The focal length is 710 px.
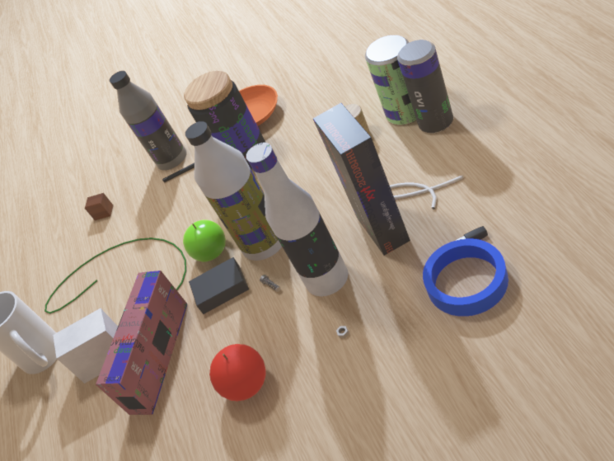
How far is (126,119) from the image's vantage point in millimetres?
1142

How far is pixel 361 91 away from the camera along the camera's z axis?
117.2cm

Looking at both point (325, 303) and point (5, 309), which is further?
point (5, 309)

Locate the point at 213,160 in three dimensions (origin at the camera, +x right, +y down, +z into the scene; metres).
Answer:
(-0.116, -0.087, 0.881)

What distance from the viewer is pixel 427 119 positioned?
102.1 cm

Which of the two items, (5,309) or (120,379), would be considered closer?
(120,379)

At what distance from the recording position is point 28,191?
1.326 metres

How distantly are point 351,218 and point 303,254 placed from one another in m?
0.158

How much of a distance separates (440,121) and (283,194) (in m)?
0.333

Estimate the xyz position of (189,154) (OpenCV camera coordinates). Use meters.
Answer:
(-0.204, -0.131, 1.225)

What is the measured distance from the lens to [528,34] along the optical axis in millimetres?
1119

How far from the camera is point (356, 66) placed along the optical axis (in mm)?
1224

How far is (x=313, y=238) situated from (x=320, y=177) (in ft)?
0.796

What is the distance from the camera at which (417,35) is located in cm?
122.2

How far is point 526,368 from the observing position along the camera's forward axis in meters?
0.756

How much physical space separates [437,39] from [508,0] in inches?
5.44

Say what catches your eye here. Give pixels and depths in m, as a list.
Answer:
- bottle (298,225): 0.820 m
- jar (222,110): 1.050 m
- can (425,86): 0.977 m
